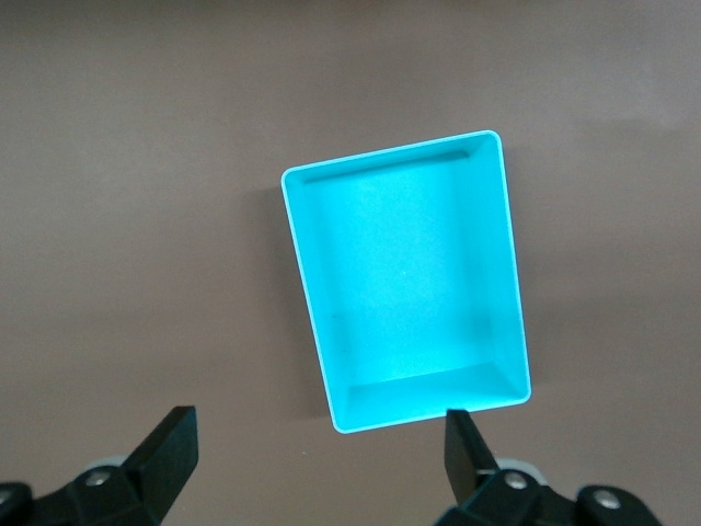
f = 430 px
line length the turquoise bin located at column 426, row 401 to the spot at pixel column 43, row 247 (mm) = 557
range to the turquoise bin located at column 426, row 401 (mm) = 536
the spot at pixel column 552, row 191 depth estimate (mm) = 557
the spot at pixel column 43, row 247 depth (from camera) (mm) = 577
the spot at pixel column 213, row 437 depth from viewpoint (mm) = 620
the spot at pixel column 27, row 53 → the spot at pixel column 566, row 353 length (mm) = 819
the spot at pixel column 11, row 317 z distance from camera (mm) = 593
